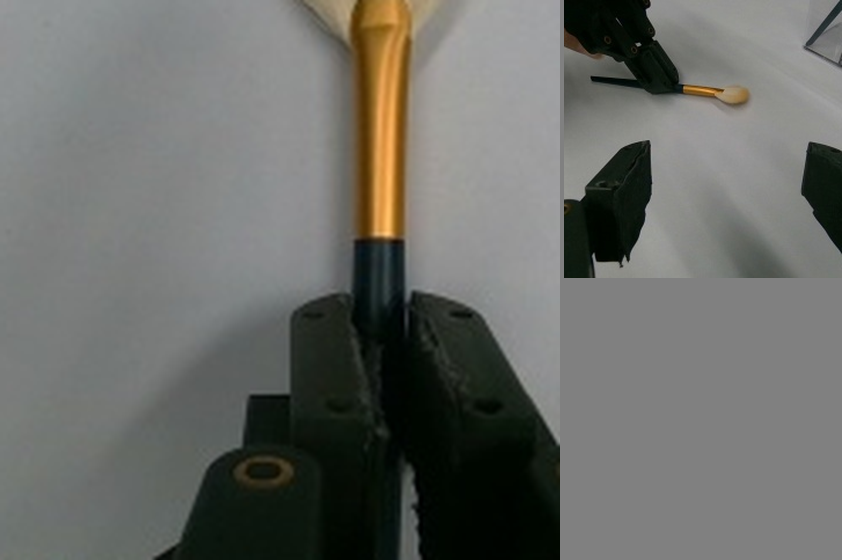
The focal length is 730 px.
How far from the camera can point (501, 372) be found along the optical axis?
0.076 m

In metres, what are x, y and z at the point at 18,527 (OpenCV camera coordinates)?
(-0.039, 0.037, 0.110)

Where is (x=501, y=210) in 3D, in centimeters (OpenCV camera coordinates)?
(3.4, -1.1, 11.1)

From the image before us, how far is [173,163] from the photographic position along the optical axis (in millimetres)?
113

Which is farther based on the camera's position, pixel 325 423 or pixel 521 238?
pixel 521 238

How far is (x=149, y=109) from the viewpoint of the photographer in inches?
4.48

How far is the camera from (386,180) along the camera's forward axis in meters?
0.097

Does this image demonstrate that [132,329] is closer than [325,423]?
No

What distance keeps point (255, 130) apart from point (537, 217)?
4.5 cm

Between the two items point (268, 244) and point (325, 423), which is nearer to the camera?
point (325, 423)

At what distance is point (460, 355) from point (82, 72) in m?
0.073

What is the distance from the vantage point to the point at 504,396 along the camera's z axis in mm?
72

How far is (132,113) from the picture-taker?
0.373ft

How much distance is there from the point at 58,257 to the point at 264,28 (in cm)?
4.7

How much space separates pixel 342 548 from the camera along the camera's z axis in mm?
73

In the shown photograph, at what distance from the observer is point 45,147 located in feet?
0.374

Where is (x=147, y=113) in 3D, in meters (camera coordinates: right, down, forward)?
(-0.020, -0.025, 0.114)

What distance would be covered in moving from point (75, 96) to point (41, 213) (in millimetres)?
19

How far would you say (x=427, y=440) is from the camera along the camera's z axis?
7.9cm

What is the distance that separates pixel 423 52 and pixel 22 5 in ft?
0.204

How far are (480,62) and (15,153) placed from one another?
73 millimetres
